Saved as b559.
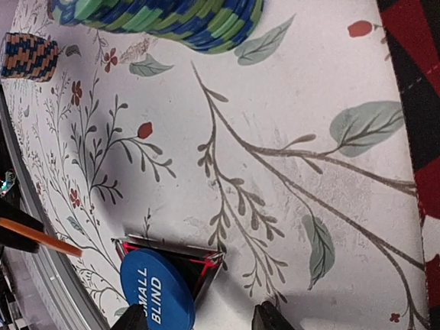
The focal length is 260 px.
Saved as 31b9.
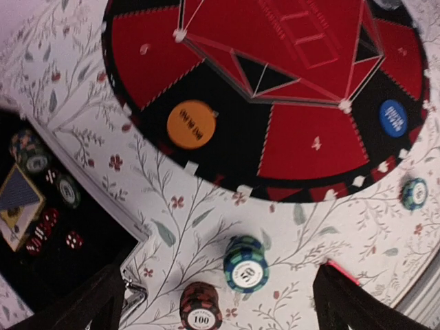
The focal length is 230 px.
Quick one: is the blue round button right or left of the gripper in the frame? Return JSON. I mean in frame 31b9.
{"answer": "right"}
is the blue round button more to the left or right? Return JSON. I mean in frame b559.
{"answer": "left"}
